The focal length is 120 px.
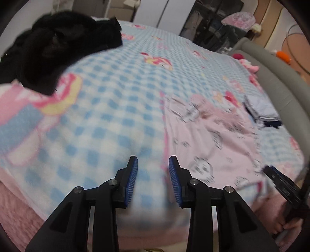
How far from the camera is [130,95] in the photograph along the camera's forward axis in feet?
0.61

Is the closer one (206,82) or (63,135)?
(63,135)

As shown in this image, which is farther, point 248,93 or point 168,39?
point 168,39

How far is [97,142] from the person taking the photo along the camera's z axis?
0.381 feet

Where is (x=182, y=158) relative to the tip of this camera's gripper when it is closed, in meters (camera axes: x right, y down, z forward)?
(0.039, 0.004, 0.013)

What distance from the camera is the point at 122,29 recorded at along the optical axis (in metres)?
0.59

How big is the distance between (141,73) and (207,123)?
17.6 cm

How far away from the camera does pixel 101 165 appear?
10.4 cm

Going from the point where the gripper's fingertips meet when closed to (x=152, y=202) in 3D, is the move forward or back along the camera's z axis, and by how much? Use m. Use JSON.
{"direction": "back", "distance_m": 0.027}

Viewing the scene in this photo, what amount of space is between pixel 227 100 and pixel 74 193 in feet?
1.54

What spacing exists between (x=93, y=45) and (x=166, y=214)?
1.295 ft

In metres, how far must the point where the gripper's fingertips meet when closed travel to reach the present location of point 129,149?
0.03

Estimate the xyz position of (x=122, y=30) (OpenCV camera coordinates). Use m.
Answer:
(-0.195, -0.652, 0.579)

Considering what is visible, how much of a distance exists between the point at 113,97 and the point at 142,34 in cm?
73.2

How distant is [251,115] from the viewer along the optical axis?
1.249ft

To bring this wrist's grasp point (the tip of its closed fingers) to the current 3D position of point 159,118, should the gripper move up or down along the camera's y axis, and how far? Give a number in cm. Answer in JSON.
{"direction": "up", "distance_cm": 4.8}

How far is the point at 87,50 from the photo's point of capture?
234mm

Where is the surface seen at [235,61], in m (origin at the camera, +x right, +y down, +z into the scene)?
(0.740, -0.595, 0.740)

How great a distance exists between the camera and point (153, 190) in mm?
111

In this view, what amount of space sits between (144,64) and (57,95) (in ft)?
0.78

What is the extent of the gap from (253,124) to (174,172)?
0.41 meters

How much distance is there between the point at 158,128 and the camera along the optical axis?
0.533 feet

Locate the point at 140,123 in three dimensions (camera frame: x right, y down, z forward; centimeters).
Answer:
(-1.5, -0.6, 15.5)

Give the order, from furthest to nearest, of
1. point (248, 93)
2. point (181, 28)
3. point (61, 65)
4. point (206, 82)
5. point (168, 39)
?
point (181, 28), point (168, 39), point (248, 93), point (206, 82), point (61, 65)

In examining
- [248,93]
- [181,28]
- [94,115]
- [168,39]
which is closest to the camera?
[94,115]

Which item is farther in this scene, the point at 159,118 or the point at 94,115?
the point at 159,118

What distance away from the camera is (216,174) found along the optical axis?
0.14 meters
